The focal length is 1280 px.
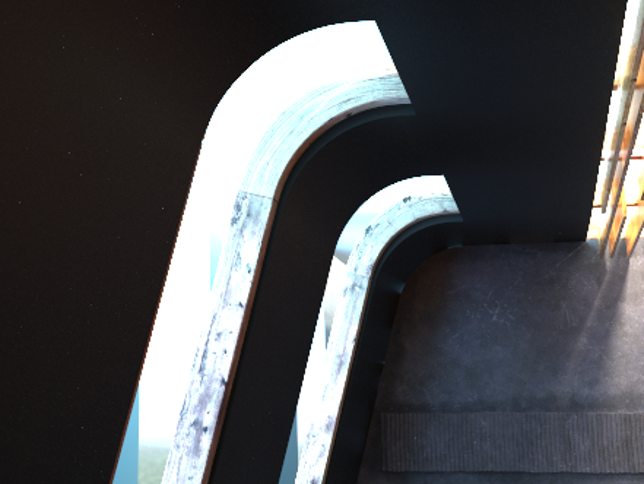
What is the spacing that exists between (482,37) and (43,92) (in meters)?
2.09

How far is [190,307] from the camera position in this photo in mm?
9478

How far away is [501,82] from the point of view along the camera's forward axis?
5.48 meters

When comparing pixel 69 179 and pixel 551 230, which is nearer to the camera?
pixel 69 179

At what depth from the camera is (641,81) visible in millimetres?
5268

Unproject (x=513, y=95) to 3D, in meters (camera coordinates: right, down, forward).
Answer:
(0.85, -0.65, 5.71)

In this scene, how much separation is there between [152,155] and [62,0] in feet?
3.35

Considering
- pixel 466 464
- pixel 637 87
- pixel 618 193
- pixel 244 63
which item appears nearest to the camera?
pixel 244 63

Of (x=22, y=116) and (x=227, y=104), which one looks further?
(x=227, y=104)

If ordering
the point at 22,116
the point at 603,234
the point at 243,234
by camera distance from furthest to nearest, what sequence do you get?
the point at 603,234 > the point at 243,234 > the point at 22,116

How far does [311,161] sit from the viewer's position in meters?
6.13

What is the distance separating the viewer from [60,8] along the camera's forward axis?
10.5 feet

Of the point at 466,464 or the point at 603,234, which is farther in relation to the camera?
the point at 466,464

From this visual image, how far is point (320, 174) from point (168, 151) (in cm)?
218

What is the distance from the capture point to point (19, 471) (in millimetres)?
3709

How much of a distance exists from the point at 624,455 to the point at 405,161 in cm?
428

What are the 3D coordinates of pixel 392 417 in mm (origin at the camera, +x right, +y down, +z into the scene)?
(552, 1383, 10670)

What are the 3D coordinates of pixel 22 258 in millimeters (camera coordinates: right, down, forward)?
(-790, 43, 3374)

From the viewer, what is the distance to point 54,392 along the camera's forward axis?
383cm

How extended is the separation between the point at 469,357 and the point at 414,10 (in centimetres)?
647

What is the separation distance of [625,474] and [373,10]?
675 centimetres

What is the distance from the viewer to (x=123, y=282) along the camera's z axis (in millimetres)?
4176

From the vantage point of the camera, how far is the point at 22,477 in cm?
374
